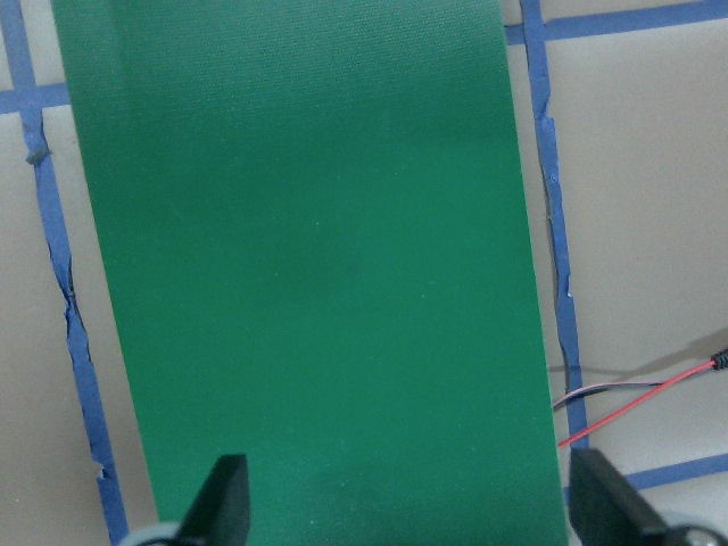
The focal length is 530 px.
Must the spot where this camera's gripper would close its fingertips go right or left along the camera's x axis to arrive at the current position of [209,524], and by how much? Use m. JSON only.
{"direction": "left", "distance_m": 0.045}

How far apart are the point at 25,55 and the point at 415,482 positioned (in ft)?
0.825

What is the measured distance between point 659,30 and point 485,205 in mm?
157

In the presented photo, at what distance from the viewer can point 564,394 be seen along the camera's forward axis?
0.273 meters

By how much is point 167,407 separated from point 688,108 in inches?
10.89

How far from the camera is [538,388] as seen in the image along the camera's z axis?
0.195 m

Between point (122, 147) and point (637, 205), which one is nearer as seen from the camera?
point (122, 147)

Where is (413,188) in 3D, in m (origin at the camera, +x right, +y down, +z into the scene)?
(0.017, -0.030, 0.186)

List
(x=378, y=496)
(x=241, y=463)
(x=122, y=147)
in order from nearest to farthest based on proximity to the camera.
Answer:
(x=241, y=463)
(x=122, y=147)
(x=378, y=496)

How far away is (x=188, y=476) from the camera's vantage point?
189 mm

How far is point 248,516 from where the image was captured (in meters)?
0.148

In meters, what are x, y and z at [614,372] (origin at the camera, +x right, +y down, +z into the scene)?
(0.129, 0.052, 0.274)

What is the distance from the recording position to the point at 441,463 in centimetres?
19.7

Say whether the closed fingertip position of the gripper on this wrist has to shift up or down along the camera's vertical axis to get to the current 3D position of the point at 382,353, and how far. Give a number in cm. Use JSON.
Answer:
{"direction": "up", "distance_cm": 2.9}

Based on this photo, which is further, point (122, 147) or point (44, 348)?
point (44, 348)

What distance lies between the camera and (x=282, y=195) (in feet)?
0.602

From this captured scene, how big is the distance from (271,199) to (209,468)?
0.098m

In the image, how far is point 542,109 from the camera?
0.259m

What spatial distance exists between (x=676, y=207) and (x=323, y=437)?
21.1 centimetres

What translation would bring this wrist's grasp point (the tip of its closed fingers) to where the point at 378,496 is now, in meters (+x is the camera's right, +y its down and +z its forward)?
(-0.007, 0.026, 0.037)

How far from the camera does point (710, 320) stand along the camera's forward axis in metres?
0.276

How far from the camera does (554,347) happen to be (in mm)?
271

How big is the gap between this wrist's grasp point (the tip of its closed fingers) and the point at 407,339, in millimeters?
46

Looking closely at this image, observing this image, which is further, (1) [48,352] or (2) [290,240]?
(1) [48,352]

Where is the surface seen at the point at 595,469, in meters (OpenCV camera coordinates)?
(0.057, 0.049, 0.131)

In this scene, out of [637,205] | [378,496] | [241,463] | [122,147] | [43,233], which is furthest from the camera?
[637,205]

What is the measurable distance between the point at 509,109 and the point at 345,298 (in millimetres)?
88
